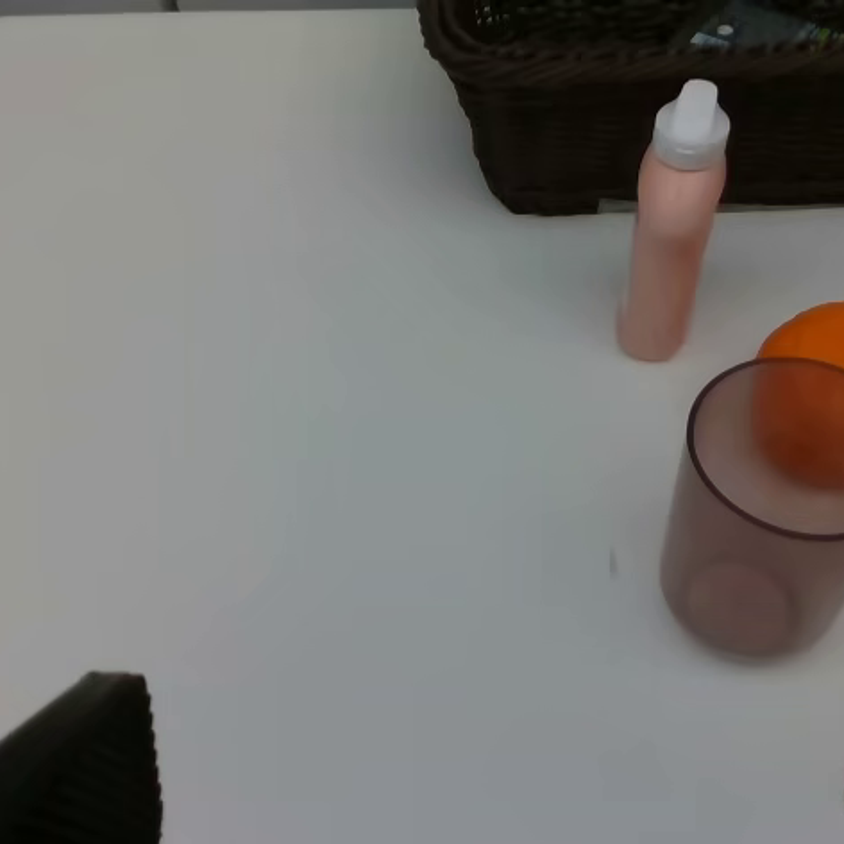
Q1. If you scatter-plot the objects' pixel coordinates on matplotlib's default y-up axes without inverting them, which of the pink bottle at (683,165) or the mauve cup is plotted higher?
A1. the mauve cup

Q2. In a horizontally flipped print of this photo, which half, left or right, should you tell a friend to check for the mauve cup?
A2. left

